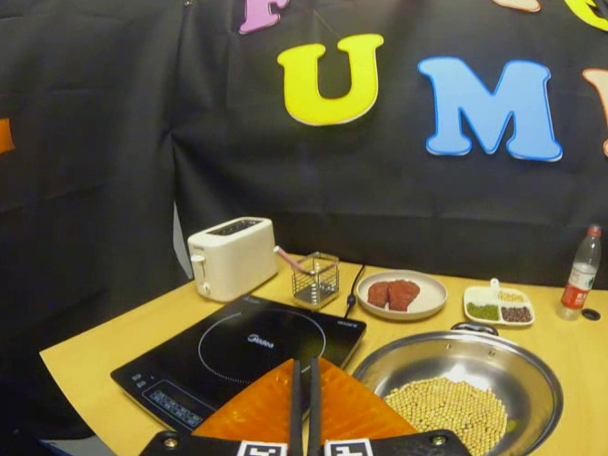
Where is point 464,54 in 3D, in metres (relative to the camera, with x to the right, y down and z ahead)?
(0.427, -0.533, 0.554)

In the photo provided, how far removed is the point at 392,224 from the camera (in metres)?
0.78

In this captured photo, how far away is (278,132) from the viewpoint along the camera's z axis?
86.6 cm

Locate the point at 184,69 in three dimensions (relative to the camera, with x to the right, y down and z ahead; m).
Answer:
(-0.499, -0.767, 0.985)

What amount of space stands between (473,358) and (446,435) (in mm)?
386

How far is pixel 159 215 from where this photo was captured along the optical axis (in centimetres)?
117.6

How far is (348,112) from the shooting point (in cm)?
74.1

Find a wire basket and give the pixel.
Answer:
[314,279]

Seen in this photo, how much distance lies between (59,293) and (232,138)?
912mm

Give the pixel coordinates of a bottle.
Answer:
(580, 272)

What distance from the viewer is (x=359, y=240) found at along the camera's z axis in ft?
2.75

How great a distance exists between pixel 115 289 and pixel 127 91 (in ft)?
3.11

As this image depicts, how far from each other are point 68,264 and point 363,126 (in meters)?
1.12

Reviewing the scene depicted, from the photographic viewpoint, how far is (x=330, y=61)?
72.4 centimetres

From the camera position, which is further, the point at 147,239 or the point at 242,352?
the point at 147,239

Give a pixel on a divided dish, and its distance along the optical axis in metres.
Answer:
(498,305), 0.520 metres

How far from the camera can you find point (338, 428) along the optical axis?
3.00 inches

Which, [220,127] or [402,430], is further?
[220,127]

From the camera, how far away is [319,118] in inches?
30.84

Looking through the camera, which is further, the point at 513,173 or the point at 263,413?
the point at 513,173
